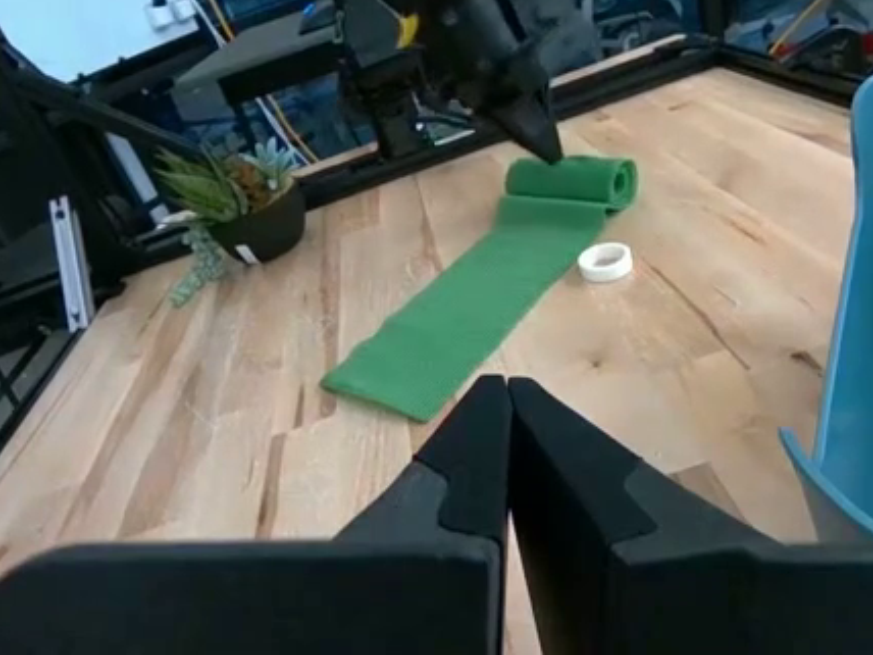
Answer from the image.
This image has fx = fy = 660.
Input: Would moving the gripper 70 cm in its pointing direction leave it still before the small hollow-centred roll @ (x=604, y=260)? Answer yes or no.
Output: no
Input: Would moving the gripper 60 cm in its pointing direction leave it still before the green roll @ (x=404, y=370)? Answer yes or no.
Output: no
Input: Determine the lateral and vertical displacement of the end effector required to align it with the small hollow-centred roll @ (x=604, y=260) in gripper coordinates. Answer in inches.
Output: right by 3.8 in; down by 3.3 in
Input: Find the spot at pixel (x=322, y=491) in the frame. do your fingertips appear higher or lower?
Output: higher
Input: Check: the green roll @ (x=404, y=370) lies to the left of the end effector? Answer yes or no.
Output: yes
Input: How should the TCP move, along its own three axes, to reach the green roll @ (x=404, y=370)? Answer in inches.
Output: left by 1.5 in; down by 5.4 in; forward by 10.9 in
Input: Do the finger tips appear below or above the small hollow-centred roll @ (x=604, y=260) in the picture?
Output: below
